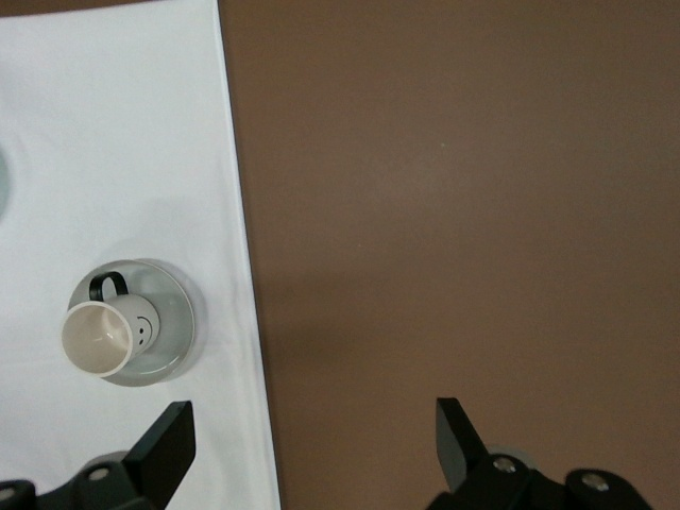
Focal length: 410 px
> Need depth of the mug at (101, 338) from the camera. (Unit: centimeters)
58.5 cm
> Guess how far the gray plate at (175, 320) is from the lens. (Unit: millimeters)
588 mm
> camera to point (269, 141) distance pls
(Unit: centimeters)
56.4 cm
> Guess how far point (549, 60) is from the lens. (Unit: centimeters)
53.8 cm
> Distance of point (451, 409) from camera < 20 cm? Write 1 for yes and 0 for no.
1
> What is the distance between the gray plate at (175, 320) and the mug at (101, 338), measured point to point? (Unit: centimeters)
11.0 cm
